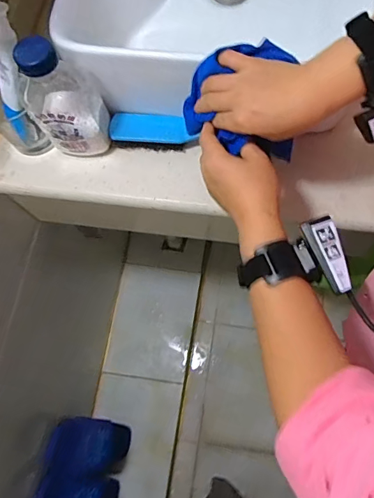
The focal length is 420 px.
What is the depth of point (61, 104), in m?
0.467
